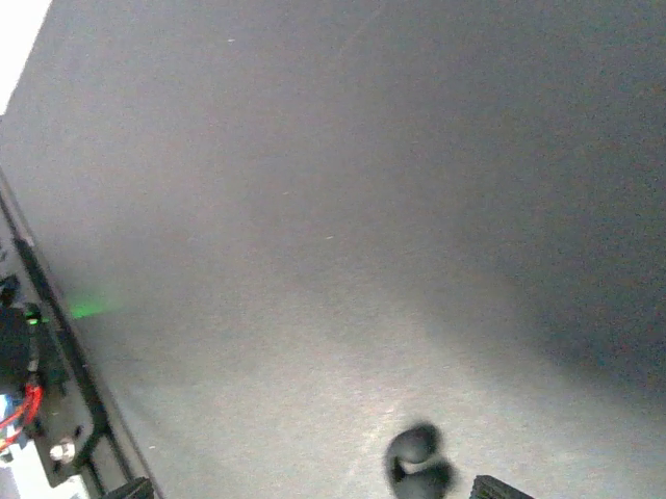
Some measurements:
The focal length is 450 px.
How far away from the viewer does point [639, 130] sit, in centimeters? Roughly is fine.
15 centimeters.

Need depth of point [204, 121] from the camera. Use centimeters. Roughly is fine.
Around 26 centimeters.

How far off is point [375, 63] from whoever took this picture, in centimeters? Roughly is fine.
Close to 20 centimeters.

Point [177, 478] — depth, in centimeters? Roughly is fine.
Somewhere near 24 centimeters.

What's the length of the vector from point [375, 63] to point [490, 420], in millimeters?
~153 millimeters

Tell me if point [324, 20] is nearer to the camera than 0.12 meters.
No.

